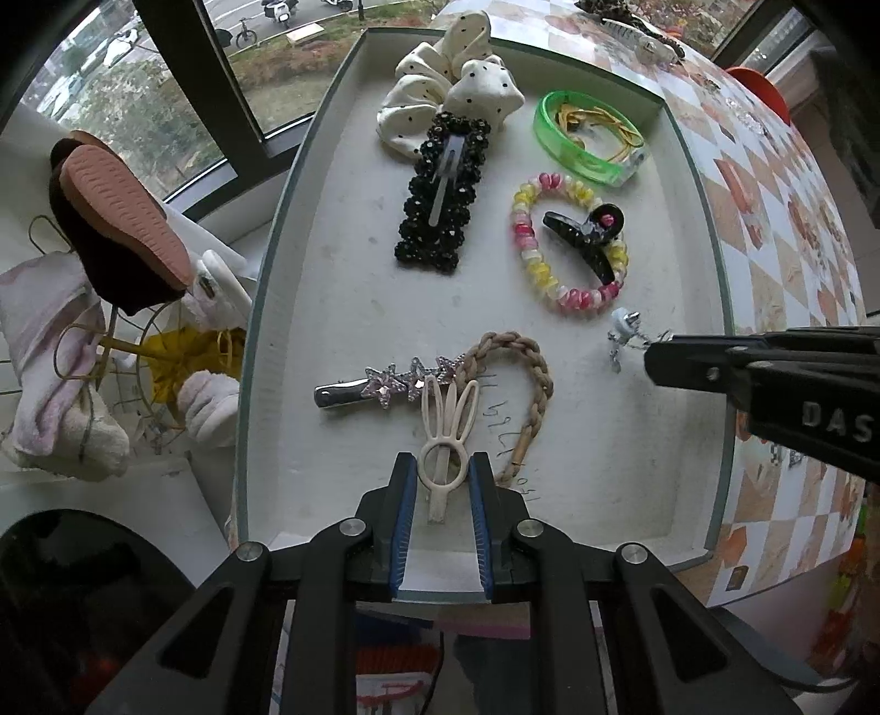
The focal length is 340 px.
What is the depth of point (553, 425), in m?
0.141
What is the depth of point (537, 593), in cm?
6.0
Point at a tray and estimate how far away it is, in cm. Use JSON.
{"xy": [627, 457], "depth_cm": 14.5}
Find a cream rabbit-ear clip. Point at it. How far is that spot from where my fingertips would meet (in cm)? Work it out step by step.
Where the fingertips would meet: at (443, 464), depth ~ 13.1 cm
Cream rabbit-ear clip: at (450, 433), depth ~ 13.0 cm
Forward = object depth - fingertip depth = 13.0 - 13.1 = -0.1 cm
Right of the fingertips ~ 0.3 cm
Down from the fingertips ~ -1.3 cm
Distance = sqrt(forward**2 + right**2 + down**2) = sqrt((-0.1)**2 + 0.3**2 + (-1.3)**2) = 1.3 cm
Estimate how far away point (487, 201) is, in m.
0.148
